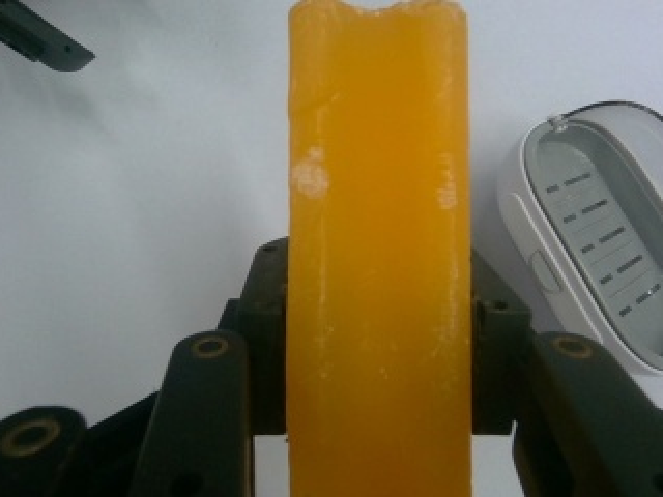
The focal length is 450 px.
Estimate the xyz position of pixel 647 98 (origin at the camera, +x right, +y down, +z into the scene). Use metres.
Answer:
(0.205, -0.098, 0.294)

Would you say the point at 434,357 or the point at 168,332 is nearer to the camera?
the point at 434,357

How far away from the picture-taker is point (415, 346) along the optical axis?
0.073 m

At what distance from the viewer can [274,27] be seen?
266mm

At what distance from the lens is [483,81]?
27.7cm

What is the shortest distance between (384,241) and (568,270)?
151mm

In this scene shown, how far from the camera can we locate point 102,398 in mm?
202

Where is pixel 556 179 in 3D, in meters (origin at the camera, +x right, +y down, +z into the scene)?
(0.112, -0.035, 0.226)

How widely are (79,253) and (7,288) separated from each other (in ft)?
0.115

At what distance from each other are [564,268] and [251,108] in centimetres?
17.7

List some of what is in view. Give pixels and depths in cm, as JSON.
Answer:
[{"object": "soap case", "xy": [628, 239], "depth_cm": 23.2}, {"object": "orange soap bar", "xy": [380, 257], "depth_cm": 7.3}]

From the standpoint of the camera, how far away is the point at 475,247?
0.247 m

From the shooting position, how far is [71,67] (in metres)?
0.201

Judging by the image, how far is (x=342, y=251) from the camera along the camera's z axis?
0.073 m

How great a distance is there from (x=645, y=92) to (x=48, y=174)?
0.361 meters

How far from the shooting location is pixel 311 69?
74mm

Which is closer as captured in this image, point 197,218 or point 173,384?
point 173,384
